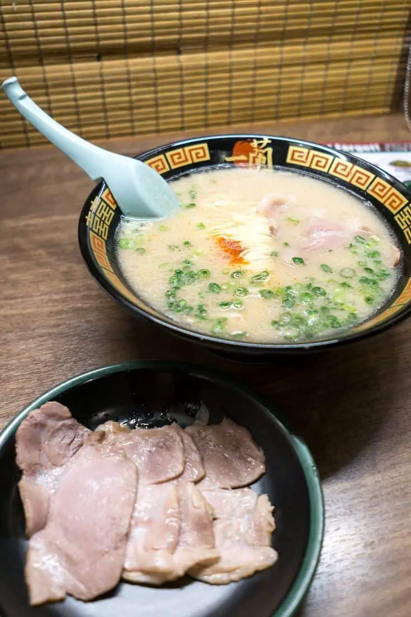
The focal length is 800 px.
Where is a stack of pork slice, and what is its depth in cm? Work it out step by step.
Location: (138, 504)
Opposite edges: (22, 500), (271, 509)
Size in pixels = sqrt((271 - 22)^2 + (509 - 500)^2) = 249 px
Actual size: about 12.8 cm
Distance = focal length * actual size / size in pixels = 800 * 12.8 / 249 = 41.1 cm
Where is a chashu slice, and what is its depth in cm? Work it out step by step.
Location: (84, 528)
Opposite edges: (55, 599), (113, 452)
Size in pixels = sqrt((113 - 55)^2 + (599 - 452)^2) = 158 px
Actual size: about 8.0 cm
Distance = focal length * actual size / size in pixels = 800 * 8.0 / 158 = 40.5 cm
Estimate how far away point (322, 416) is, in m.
0.465
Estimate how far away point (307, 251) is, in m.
0.523
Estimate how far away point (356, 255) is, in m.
0.521
